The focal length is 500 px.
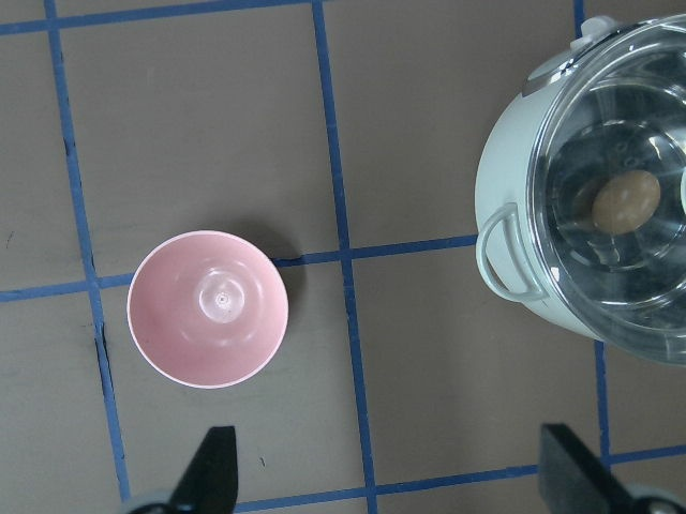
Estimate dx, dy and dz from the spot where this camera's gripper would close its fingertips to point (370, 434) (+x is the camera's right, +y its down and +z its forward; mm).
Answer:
(10, 116, 324)

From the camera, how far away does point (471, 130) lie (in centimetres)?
46.4

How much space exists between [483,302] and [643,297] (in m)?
0.14

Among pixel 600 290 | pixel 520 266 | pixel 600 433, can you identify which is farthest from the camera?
pixel 600 433

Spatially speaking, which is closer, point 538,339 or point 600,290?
point 600,290

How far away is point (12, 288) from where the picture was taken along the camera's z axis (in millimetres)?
462

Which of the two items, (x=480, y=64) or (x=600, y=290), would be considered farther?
(x=480, y=64)

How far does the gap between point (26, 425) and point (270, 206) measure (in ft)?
1.04

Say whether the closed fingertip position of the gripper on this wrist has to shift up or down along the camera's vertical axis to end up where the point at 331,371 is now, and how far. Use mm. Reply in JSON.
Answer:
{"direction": "down", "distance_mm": 53}

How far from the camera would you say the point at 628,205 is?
40.2cm

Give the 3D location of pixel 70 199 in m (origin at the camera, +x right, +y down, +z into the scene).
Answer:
(-0.256, -0.052, 0.456)

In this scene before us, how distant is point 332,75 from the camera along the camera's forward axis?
1.495 ft

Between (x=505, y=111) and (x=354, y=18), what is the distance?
16.2cm

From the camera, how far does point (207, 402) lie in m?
0.48

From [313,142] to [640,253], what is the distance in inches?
12.11

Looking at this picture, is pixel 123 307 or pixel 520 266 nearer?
pixel 520 266

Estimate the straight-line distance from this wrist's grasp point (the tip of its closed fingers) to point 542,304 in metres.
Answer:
0.27

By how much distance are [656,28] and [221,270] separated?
386mm

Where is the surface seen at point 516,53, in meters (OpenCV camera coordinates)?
(0.156, -0.189, 0.460)

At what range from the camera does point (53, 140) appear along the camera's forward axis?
1.480 feet

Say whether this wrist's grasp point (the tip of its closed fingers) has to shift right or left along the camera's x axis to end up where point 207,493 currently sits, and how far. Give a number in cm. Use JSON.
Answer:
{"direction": "left", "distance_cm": 4.5}

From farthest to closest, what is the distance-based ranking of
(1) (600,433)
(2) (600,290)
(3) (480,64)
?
1. (1) (600,433)
2. (3) (480,64)
3. (2) (600,290)

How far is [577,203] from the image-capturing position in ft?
1.43

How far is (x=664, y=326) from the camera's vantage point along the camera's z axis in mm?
387

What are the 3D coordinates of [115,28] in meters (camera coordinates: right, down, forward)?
(-0.209, -0.205, 0.445)

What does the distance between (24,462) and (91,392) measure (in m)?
0.10

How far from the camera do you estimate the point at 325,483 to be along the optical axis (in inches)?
19.17
